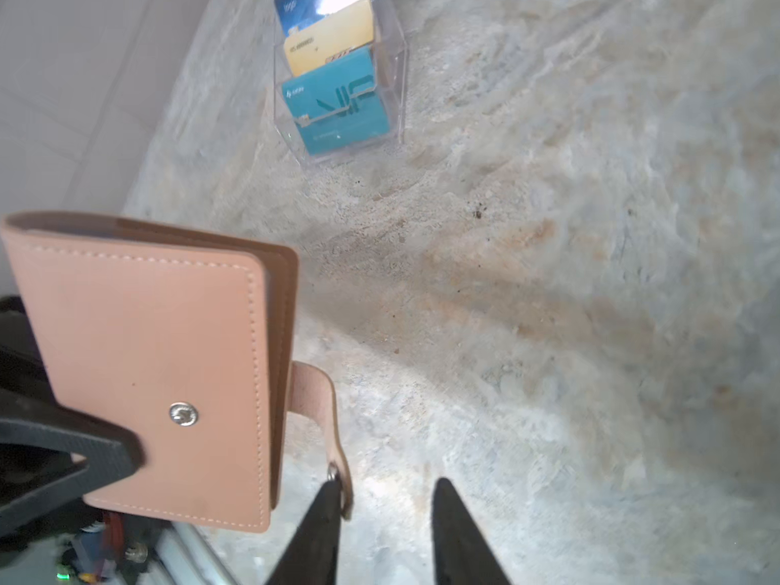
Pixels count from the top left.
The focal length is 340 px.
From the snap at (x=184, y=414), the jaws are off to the right as seen in the photo.
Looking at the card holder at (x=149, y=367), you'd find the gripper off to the right in this shot.
